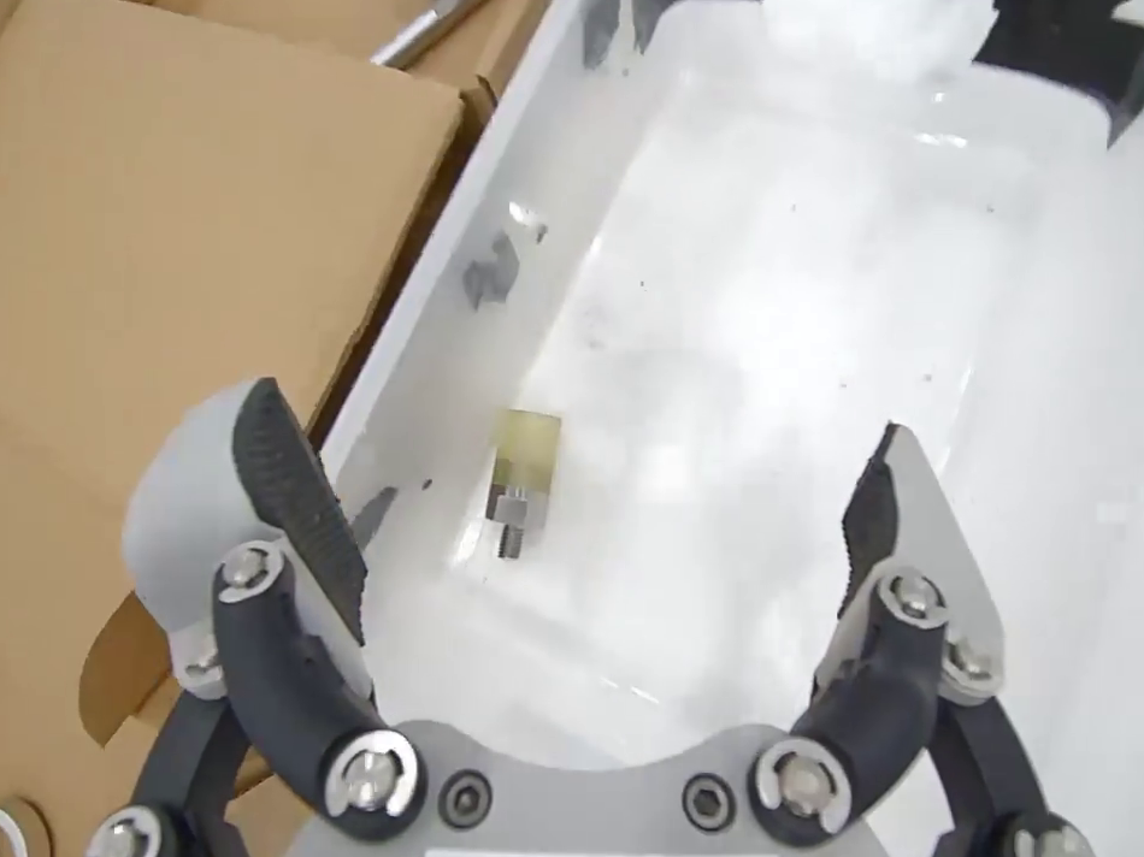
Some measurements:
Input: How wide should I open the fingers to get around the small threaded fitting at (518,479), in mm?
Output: 25
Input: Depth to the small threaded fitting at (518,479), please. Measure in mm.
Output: 227
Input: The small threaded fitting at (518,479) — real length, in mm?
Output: 58
